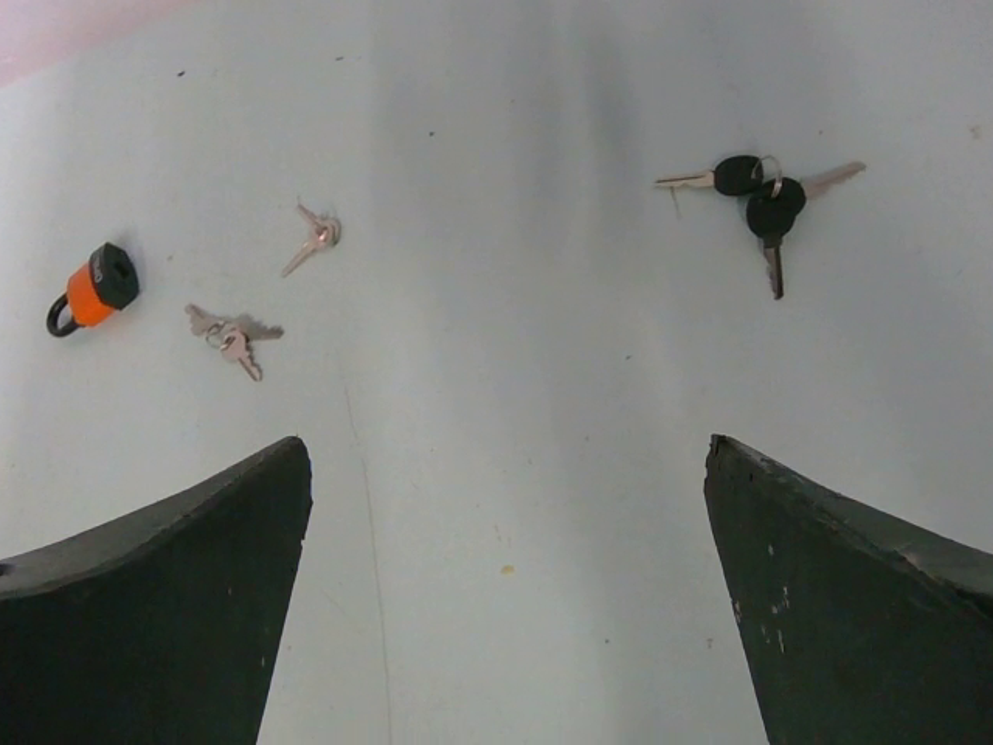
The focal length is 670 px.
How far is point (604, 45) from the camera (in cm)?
39.5
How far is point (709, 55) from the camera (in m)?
0.369
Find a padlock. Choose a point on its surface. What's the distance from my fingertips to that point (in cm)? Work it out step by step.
Where the fingertips would meet: at (507, 452), depth ≈ 14.9 cm
Padlock: at (104, 283), depth ≈ 43.5 cm
Forward = object depth − fingertip depth = 43.5 − 14.9 = 28.6 cm
Right of the fingertips ≈ -26.5 cm
Down from the fingertips ≈ -7.8 cm
Total distance = √(forward² + right² + down²) = √(28.6² + (-26.5)² + (-7.8)²) = 39.8 cm
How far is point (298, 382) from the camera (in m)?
0.389
